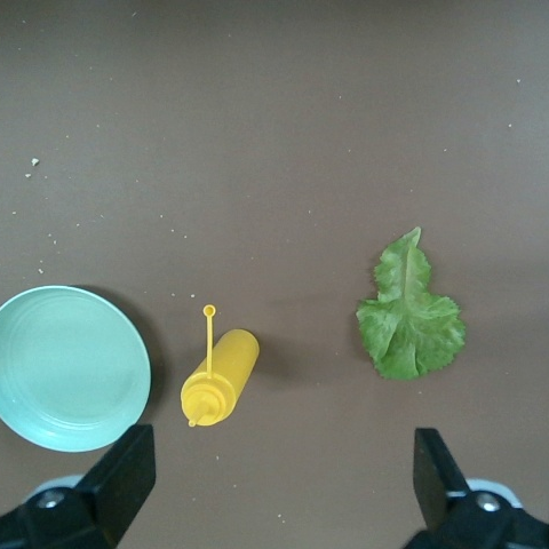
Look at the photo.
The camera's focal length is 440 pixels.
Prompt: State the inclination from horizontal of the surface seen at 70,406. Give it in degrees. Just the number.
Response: 1

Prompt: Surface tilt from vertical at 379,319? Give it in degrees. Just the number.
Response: 76

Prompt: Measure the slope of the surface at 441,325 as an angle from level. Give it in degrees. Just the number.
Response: 13

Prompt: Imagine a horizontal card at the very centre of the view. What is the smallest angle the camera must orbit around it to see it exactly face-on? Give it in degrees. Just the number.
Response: 11

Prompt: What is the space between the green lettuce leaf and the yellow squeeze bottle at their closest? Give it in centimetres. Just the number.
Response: 11.3

